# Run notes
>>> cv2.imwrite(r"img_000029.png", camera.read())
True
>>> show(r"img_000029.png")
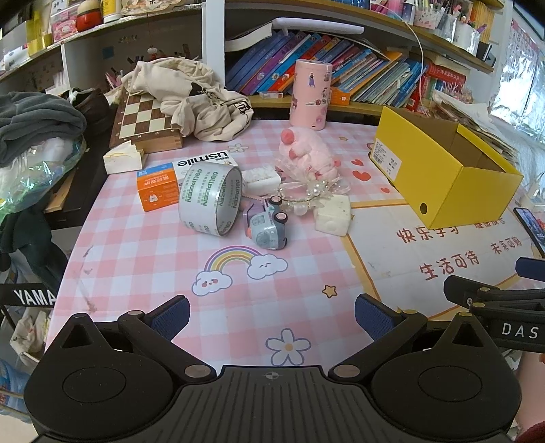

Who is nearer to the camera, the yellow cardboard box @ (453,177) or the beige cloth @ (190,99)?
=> The yellow cardboard box.
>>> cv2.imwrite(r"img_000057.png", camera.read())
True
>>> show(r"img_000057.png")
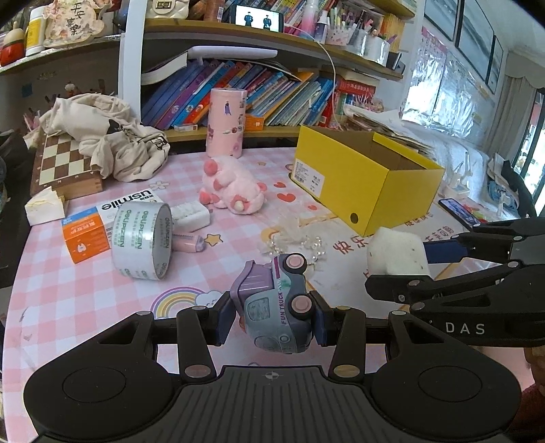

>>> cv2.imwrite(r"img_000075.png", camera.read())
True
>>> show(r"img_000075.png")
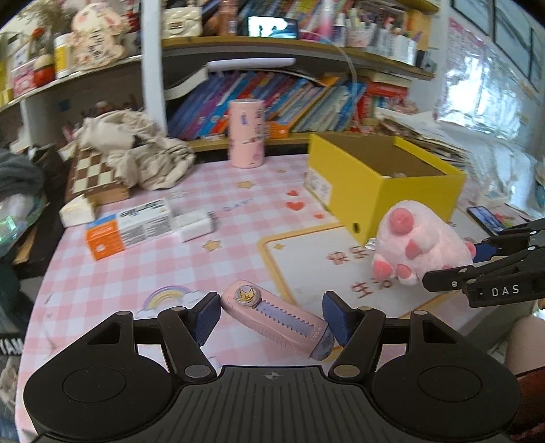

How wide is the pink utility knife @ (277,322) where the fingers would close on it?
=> 0.023 m.
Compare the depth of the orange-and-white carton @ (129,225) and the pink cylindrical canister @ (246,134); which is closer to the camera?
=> The orange-and-white carton.
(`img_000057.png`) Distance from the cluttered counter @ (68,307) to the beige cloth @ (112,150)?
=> 0.304 m.
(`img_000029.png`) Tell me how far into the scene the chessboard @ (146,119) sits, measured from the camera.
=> 0.418 m.
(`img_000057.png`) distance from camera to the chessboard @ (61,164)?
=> 0.327 m.
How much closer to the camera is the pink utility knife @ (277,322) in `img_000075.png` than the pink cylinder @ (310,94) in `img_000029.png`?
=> 0.354 m.
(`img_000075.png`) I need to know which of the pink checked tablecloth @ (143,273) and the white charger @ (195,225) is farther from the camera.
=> The white charger.
